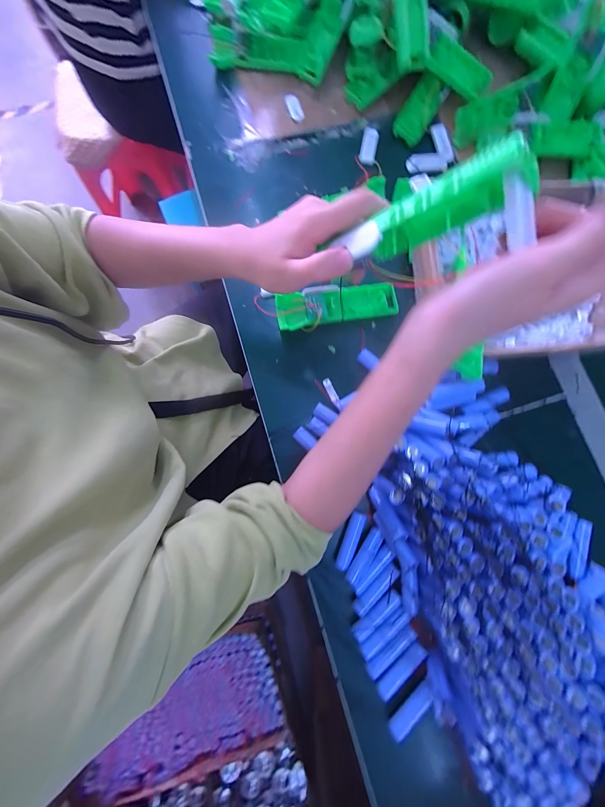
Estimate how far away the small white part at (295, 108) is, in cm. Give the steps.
Edge pixels: (289, 94), (300, 123)
Real size ≈ 5.0 cm
Size in the image = √((300 − 289)² + (123 − 94)²) = 31 px
Focal length ≈ 280 px
Distance from the camera = focal length × real size ÷ size in the image = 280 × 5.0 ÷ 31 = 45.2 cm
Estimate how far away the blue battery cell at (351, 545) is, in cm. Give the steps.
Edge pixels: (361, 513), (339, 570)
Real size ≈ 7.3 cm
Size in the image = √((361 − 339)² + (570 − 513)²) = 61 px
Distance from the camera = focal length × real size ÷ size in the image = 280 × 7.3 ÷ 61 = 33.5 cm
